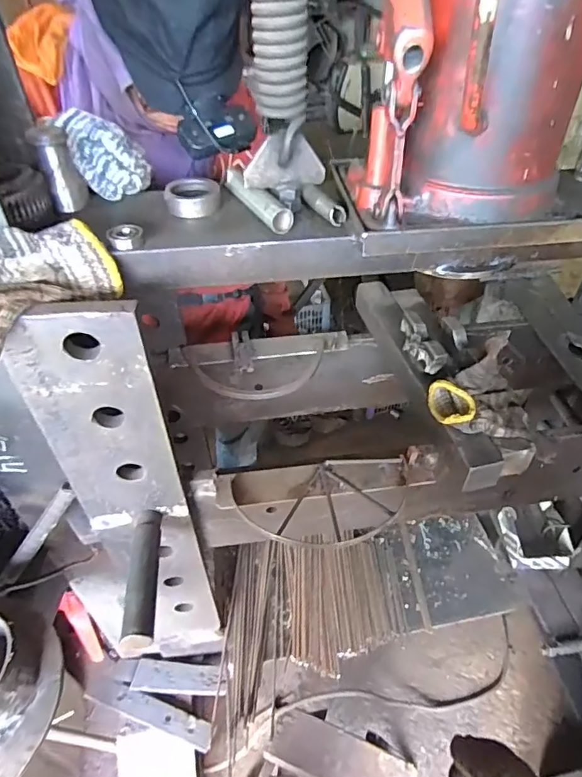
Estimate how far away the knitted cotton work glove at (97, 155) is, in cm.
59.2
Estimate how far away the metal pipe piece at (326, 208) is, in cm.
54.2
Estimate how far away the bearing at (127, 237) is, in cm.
50.0
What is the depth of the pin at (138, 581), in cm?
58.5
